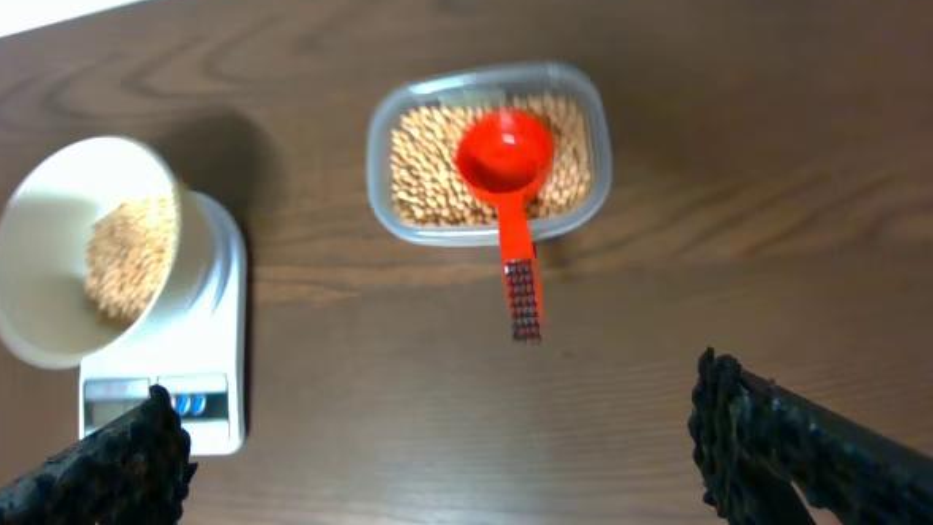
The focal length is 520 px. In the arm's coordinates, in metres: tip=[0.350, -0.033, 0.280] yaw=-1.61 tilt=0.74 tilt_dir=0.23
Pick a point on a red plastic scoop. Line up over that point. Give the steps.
Red plastic scoop: pixel (505, 151)
Spot straight below the gripper: (517, 397)
Error right in the picture ≈ 0.003 m
Error up in the picture ≈ 0.161 m
Picture right, in the arm's axes = (cos(yaw), sin(yaw)) = (cos(-1.61), sin(-1.61)) = (-0.039, -0.999)
Picture up, in the arm's axes = (-sin(yaw), cos(yaw)) = (0.999, -0.039)
Move = error right × picture right + error up × picture up = 0.003 × (-0.039, -0.999) + 0.161 × (0.999, -0.039) = (0.161, -0.009) m
Target = tip + move = (0.350, -0.033) + (0.161, -0.009) = (0.511, -0.042) m
Distance to move = √(0.161² + (-0.009)²) = 0.161 m
Lined up before moving (within 0.02 m)? 0.161 ≥ 0.02, so no
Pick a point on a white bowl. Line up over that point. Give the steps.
White bowl: pixel (105, 170)
Spot straight below the gripper: (517, 397)
Error right in the picture ≈ -0.314 m
Error up in the picture ≈ 0.172 m
Picture right, in the arm's axes = (cos(yaw), sin(yaw)) = (cos(-1.61), sin(-1.61)) = (-0.039, -0.999)
Picture up, in the arm's axes = (-sin(yaw), cos(yaw)) = (0.999, -0.039)
Move = error right × picture right + error up × picture up = -0.314 × (-0.039, -0.999) + 0.172 × (0.999, -0.039) = (0.184, 0.307) m
Target = tip + move = (0.350, -0.033) + (0.184, 0.307) = (0.534, 0.274) m
Distance to move = √(0.184² + 0.307²) = 0.358 m
Lined up before moving (within 0.02 m)? 0.358 ≥ 0.02, so no
